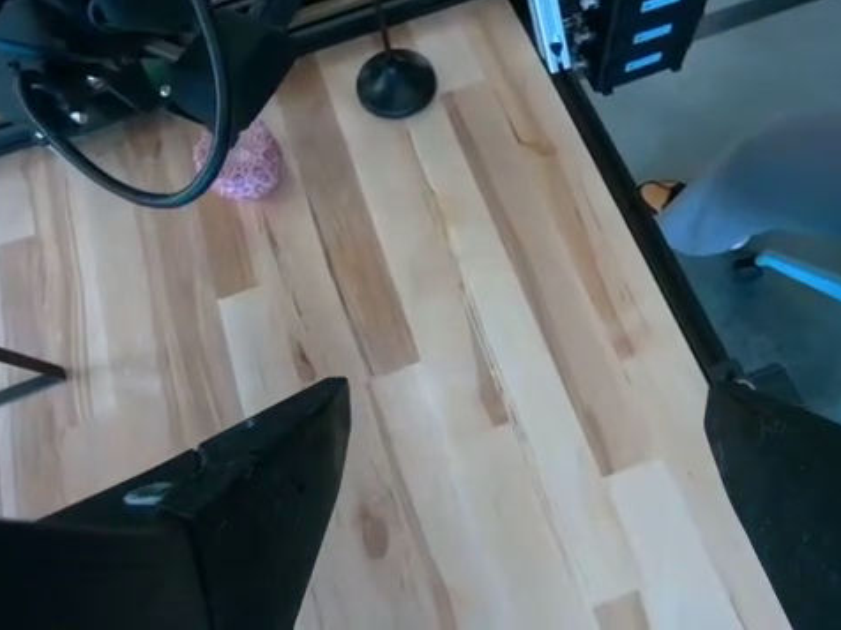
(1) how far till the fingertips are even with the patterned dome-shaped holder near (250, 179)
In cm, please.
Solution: Approximately 36.3 cm.
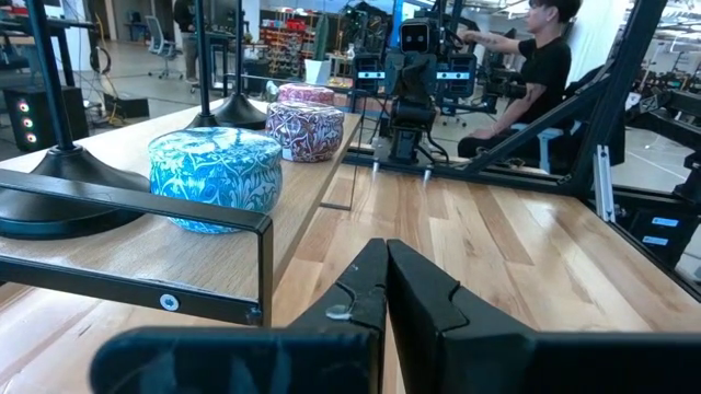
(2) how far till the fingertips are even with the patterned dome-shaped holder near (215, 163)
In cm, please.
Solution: Approximately 6.4 cm.
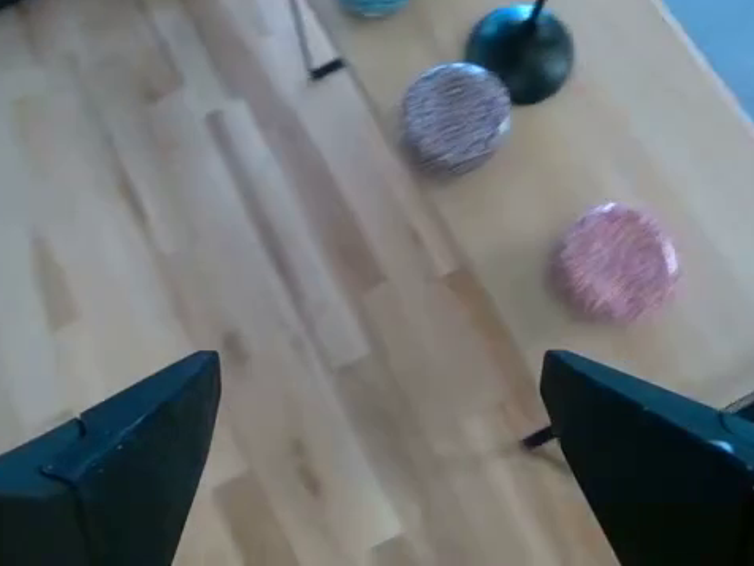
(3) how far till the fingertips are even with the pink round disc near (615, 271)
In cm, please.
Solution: Approximately 15.5 cm.
